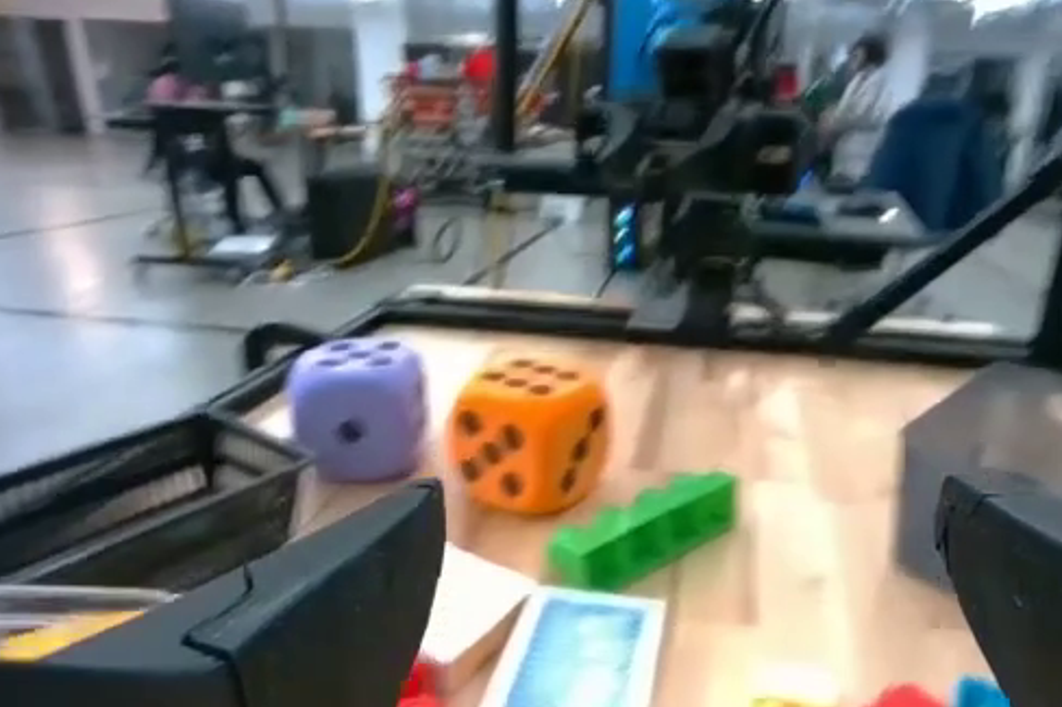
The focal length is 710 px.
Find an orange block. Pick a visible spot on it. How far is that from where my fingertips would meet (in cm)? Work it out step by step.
Where the fingertips would meet: at (698, 506), depth ~ 11.0 cm
Orange block: at (527, 433), depth ~ 42.1 cm
Forward = object depth - fingertip depth = 42.1 - 11.0 = 31.1 cm
Right of the fingertips ~ -7.3 cm
Down from the fingertips ~ 1.1 cm
Total distance = sqrt(forward**2 + right**2 + down**2) = sqrt(31.1**2 + (-7.3)**2 + 1.1**2) = 32.0 cm
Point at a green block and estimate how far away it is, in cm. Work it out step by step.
Pixel: (610, 551)
Opposite edges: (633, 501), (662, 567)
Span in the image = sqrt((662 - 633)**2 + (567 - 501)**2) = 72 px
Physical span ~ 4.0 cm
Depth = focal length * physical span / span in the image = 710 * 4.0 / 72 = 39.4 cm
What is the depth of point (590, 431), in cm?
45.8
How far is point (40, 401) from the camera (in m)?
2.51
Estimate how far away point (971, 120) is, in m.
3.26
